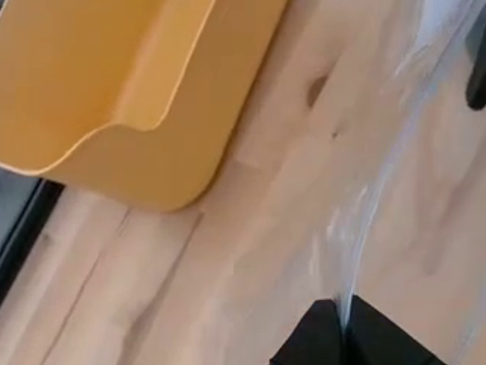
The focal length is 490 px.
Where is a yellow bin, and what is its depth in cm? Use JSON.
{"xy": [115, 71], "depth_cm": 44.7}
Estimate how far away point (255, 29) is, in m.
0.356
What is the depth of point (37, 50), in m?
0.393
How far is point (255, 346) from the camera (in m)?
0.313
